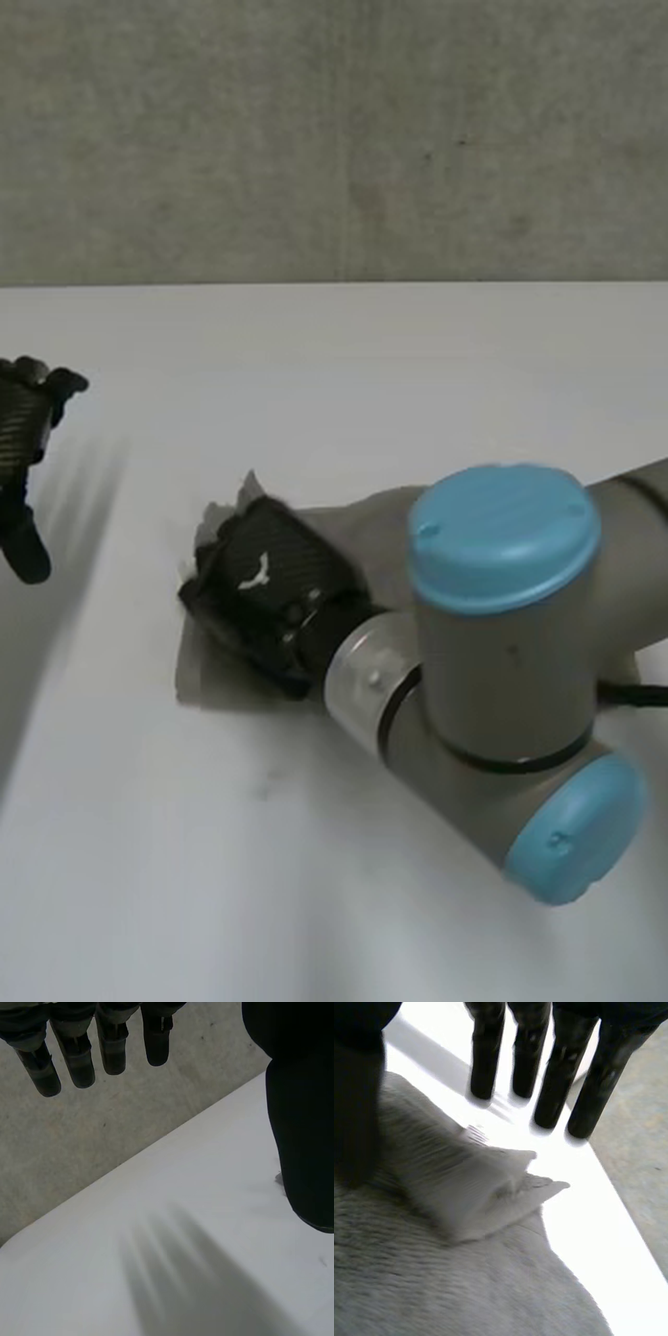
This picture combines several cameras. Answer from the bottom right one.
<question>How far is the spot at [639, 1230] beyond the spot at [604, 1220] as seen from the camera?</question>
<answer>9.5 cm.</answer>
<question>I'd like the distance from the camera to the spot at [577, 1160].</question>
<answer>60.2 cm.</answer>
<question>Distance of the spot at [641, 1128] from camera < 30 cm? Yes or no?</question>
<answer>No.</answer>
